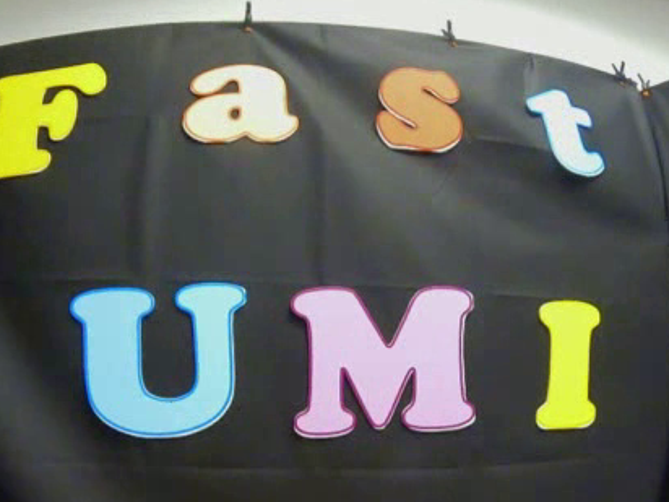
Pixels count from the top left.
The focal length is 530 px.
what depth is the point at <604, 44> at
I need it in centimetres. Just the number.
143.8
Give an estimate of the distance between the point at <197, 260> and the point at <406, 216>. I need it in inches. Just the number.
17.3
